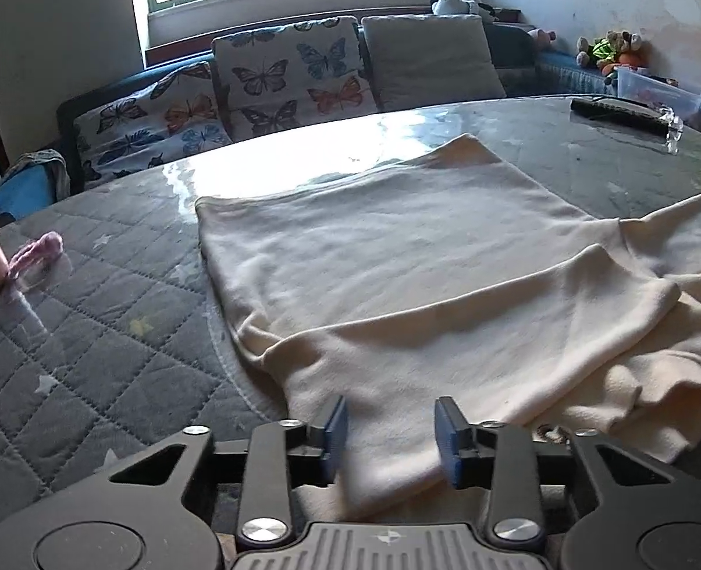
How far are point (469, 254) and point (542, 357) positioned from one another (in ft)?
0.35

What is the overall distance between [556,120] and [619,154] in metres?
0.13

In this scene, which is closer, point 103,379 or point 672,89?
point 103,379

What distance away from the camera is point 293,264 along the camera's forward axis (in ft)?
0.99

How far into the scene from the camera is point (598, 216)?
0.32m

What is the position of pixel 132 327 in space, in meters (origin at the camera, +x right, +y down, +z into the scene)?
(-0.151, 0.028, 0.269)

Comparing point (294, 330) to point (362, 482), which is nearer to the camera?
point (362, 482)

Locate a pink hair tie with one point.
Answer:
(36, 252)

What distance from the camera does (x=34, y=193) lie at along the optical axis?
1.19 metres

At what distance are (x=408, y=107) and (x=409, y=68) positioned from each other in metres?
0.18

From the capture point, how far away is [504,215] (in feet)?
1.08

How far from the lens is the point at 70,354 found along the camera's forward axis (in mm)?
253

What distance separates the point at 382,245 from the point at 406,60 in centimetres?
174.0

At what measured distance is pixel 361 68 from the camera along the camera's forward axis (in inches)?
67.43

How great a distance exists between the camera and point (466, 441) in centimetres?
10.0

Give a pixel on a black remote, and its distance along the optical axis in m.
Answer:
(618, 113), 0.542 m

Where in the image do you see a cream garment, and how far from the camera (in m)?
(417,287), 0.268 m

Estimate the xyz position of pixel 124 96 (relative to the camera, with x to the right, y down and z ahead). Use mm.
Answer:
(-989, -808, 1541)

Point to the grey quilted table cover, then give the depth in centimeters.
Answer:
(97, 357), 24.9 centimeters

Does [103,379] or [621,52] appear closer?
[103,379]

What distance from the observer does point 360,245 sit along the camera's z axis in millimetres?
313
